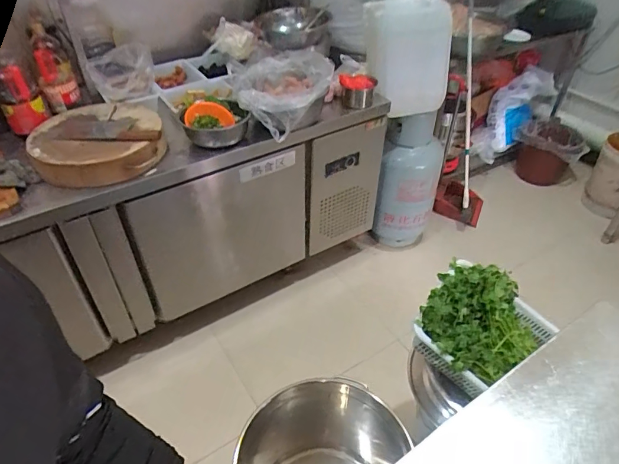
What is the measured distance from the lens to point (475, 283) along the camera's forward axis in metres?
1.091

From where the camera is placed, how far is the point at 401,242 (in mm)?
2039

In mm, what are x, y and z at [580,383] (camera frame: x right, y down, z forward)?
(448, 251, 733)

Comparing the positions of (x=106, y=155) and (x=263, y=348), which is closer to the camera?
(x=106, y=155)

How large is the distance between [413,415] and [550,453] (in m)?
0.824

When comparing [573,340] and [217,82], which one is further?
[217,82]

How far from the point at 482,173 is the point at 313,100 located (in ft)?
4.232

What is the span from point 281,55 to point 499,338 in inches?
45.05

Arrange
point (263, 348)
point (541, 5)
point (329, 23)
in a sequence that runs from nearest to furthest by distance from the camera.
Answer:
1. point (541, 5)
2. point (329, 23)
3. point (263, 348)

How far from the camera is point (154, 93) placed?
152.7 cm

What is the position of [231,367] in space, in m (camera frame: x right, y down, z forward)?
(-0.305, 0.528, 1.725)

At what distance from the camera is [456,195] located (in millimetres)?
2043

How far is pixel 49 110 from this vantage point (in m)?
1.455

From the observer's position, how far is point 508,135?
2.032m

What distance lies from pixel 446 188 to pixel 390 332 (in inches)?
29.25

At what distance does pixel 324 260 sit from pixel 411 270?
393 millimetres

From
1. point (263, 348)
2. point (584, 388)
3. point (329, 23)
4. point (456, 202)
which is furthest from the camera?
point (456, 202)

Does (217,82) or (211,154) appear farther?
(217,82)

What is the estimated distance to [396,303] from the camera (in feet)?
6.115

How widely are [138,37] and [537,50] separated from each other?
4.520 feet

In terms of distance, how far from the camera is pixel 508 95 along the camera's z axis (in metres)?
1.850

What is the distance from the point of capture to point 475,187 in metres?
2.233

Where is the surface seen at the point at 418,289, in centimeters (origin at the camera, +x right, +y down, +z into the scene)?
(46.5, 24.6, 189.2)
